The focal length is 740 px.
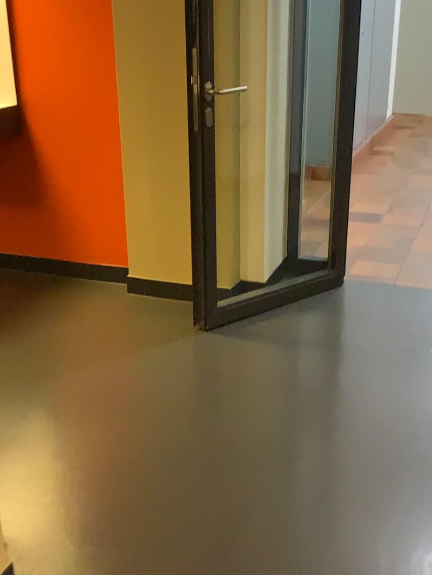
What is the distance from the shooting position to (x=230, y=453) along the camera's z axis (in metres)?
2.42

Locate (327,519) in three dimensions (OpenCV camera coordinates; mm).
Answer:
(316, 657, 2104)

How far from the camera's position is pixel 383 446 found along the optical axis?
2.45m

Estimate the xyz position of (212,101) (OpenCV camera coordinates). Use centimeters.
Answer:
(-1, -76, 303)

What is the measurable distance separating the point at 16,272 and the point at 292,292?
1518 mm

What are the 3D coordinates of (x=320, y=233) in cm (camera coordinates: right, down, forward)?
(66, -34, 468)

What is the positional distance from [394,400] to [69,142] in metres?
2.07

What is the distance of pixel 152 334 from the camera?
3293mm

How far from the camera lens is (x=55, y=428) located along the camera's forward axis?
2.56m

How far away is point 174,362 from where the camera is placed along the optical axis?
9.95 ft

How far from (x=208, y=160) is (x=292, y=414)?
1116 millimetres

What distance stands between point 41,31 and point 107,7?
0.38 m

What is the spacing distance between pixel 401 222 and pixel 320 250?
720 millimetres

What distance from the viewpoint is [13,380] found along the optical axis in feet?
9.49

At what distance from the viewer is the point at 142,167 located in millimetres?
3550

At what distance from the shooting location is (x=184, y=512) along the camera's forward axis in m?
2.13

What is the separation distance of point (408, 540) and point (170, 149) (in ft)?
6.67

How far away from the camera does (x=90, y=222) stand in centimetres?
386
